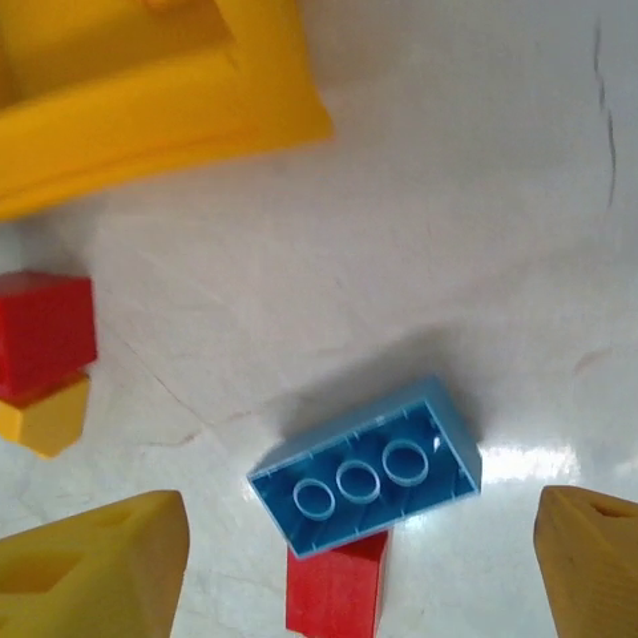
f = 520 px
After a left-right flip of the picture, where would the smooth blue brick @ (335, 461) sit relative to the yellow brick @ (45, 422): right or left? Left.
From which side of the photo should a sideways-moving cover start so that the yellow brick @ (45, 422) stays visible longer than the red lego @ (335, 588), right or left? Right.
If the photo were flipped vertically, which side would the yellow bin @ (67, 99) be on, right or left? Left.
